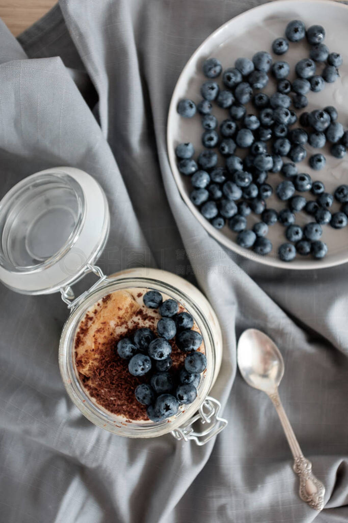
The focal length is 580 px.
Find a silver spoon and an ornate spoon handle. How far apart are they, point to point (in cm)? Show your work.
Silver spoon: at (268, 380), depth: about 43.4 cm
Ornate spoon handle: at (300, 462), depth: about 41.4 cm
Gap across the image: about 5.8 cm
Depth gap = 43.4 - 41.4 = 2.0 cm
Total distance = sqrt(gap across the image^2 + depth gap^2) = sqrt(5.8^2 + 2.0^2) = 6.1 cm
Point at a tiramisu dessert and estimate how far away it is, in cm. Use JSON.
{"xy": [140, 355], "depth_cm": 35.3}
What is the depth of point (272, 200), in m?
0.438
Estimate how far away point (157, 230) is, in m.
0.449
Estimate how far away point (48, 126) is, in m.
0.424
